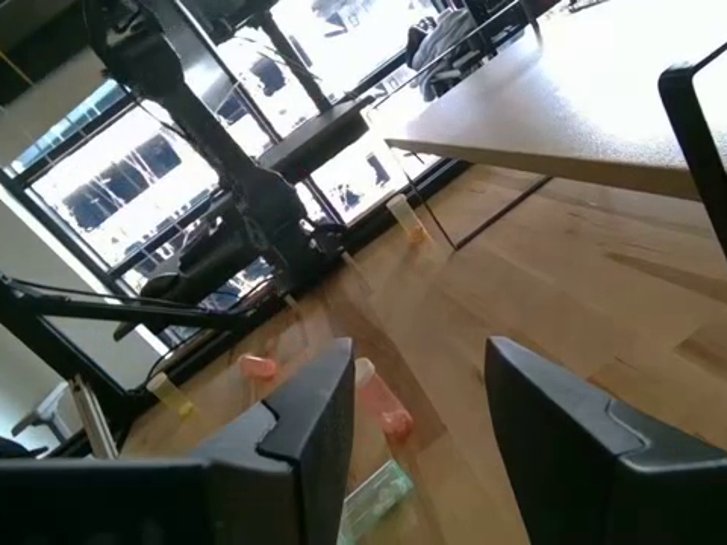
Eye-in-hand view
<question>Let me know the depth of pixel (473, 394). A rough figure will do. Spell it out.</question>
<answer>thirty-five centimetres</answer>
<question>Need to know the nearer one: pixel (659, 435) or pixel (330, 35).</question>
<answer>pixel (659, 435)</answer>
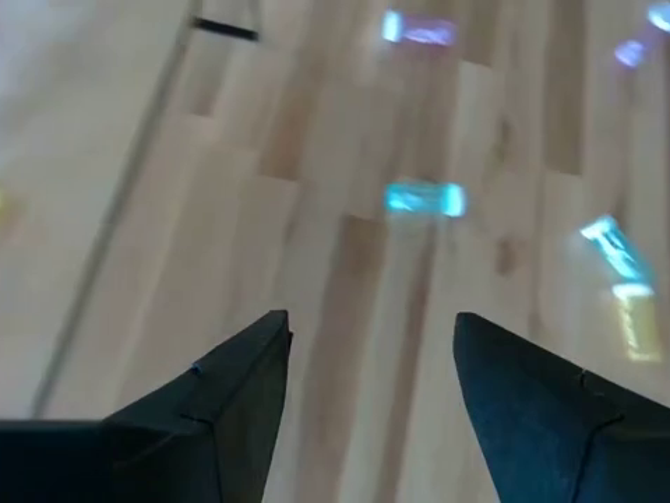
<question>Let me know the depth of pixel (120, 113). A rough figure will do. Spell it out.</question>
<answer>twenty-five centimetres</answer>
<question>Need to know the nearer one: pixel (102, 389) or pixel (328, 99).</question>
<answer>pixel (102, 389)</answer>
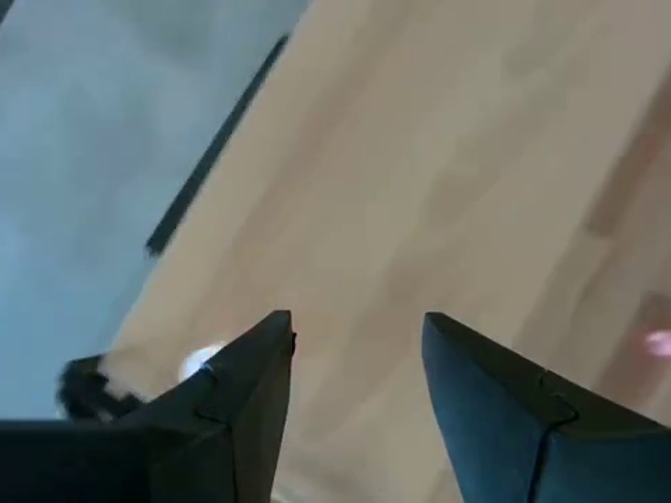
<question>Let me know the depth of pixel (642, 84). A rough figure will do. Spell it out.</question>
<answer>twenty-five centimetres</answer>
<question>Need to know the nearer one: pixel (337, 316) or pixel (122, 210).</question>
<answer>pixel (337, 316)</answer>
